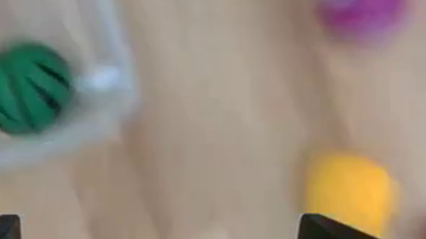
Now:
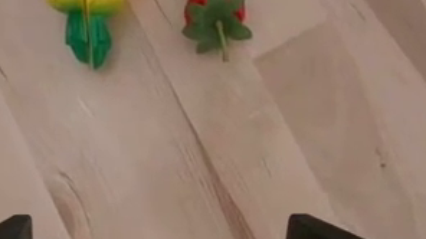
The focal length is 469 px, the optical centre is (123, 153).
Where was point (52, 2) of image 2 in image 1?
hidden
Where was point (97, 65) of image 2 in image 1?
out of view
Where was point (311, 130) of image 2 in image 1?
out of view
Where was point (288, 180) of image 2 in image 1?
out of view
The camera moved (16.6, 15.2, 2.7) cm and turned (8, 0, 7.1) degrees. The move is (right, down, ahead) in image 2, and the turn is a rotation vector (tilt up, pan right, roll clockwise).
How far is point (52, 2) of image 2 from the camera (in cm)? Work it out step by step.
In image 1: hidden, so can't triangulate
Estimated depth ~ 24.8 cm
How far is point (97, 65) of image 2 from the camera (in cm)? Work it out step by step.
In image 1: out of view, so can't triangulate
Estimated depth ~ 26.3 cm
